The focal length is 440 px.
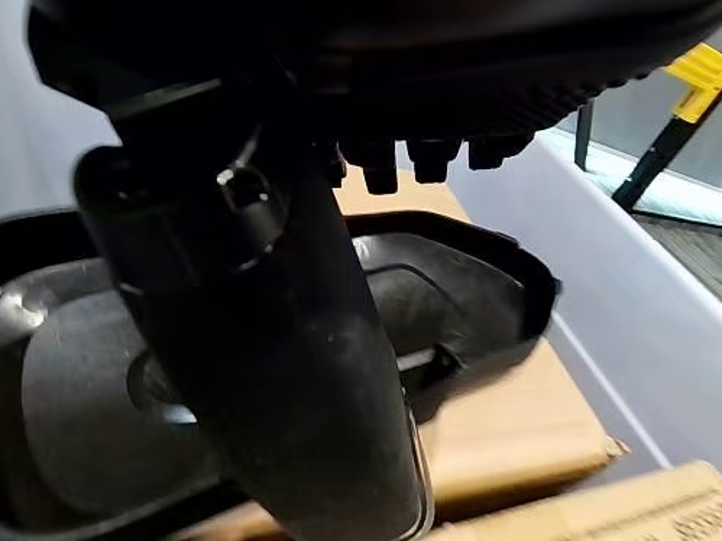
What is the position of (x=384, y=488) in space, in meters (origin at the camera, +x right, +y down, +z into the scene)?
(0.004, 0.041, 0.079)

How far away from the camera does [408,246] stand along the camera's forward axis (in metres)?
0.285

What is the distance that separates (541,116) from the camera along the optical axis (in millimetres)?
63

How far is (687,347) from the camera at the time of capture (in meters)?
0.224

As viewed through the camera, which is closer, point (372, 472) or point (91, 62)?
point (91, 62)

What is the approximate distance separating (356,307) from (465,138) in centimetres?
3.2

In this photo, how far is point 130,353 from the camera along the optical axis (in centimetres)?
19.3

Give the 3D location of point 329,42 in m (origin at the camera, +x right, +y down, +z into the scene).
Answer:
(-0.003, -0.025, 0.051)

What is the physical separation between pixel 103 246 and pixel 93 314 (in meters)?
0.174

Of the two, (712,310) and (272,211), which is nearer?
(272,211)

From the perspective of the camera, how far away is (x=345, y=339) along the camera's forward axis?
67 millimetres

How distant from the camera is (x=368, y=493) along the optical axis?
7.8 cm

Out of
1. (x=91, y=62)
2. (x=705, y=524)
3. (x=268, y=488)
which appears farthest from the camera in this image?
(x=705, y=524)

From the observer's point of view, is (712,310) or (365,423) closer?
(365,423)

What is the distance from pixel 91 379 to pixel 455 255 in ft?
0.702

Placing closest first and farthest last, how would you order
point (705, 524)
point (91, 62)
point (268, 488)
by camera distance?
1. point (91, 62)
2. point (268, 488)
3. point (705, 524)

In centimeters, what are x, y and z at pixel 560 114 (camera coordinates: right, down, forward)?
(2.9, -2.3, 6.4)

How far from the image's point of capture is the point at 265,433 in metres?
0.068

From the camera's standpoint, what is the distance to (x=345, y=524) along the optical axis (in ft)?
0.263

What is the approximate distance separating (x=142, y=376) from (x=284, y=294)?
15.9 cm

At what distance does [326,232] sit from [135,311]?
0.089 ft

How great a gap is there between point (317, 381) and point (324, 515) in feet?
0.101

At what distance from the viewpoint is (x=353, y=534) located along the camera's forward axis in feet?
0.271
